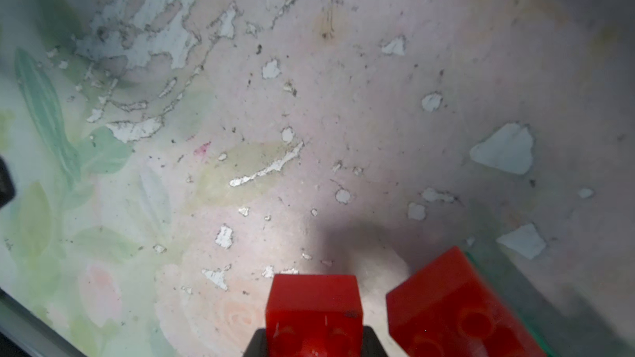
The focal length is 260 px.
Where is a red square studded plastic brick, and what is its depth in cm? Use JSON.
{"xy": [313, 311], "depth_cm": 8.3}
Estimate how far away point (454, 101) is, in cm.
9.8
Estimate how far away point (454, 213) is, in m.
0.108
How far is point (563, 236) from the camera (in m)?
0.101
